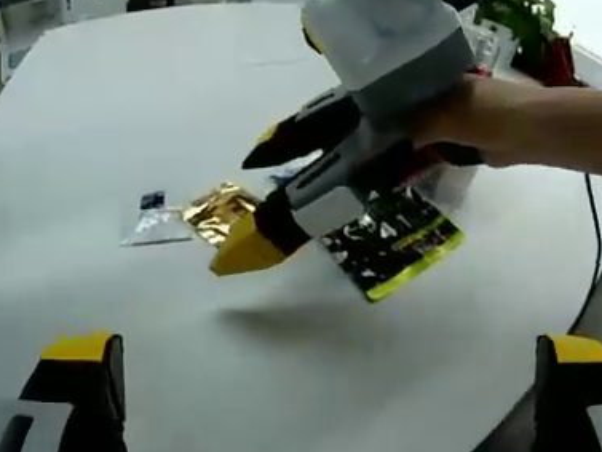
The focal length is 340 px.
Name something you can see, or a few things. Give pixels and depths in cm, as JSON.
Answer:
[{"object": "blue label", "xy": [154, 224], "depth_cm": 25.6}, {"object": "white round table", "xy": [133, 93], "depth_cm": 40.6}, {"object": "potted plant", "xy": [524, 2], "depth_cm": 69.4}]

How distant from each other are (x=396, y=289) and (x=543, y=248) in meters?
0.185

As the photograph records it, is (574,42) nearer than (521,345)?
No

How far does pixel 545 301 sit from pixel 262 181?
0.283m

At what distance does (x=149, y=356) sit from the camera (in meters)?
0.183

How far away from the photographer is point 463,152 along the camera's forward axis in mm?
173

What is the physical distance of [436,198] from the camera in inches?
12.31

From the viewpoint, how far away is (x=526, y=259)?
0.891 feet

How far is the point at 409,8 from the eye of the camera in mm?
111

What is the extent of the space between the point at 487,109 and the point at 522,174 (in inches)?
12.58

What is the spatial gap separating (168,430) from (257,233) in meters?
0.126

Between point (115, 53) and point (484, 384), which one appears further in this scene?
point (115, 53)

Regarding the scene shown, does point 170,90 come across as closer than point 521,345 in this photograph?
No

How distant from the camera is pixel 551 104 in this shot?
12.6cm

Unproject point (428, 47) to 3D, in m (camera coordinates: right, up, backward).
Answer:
(0.054, 0.075, -0.122)

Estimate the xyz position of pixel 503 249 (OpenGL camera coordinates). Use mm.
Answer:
(190, -28, -279)

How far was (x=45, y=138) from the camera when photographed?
31.6cm

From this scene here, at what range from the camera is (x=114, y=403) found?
0.244 feet
